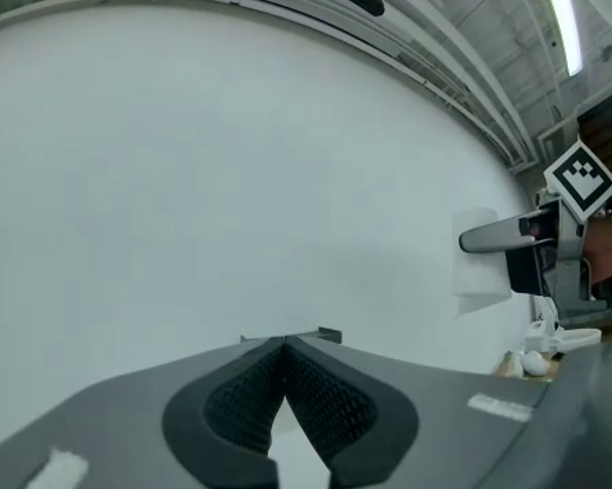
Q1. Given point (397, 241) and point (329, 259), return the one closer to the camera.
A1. That would be point (329, 259).

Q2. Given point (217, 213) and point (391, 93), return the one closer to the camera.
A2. That would be point (217, 213).

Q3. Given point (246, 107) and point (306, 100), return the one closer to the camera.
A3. That would be point (246, 107).

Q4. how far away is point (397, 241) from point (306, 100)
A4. Somewhere around 577 mm.

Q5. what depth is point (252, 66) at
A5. Depth: 588 mm.

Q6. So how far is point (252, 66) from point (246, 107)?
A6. 241 mm or so.

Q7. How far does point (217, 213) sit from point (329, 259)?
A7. It comes to 282 mm.

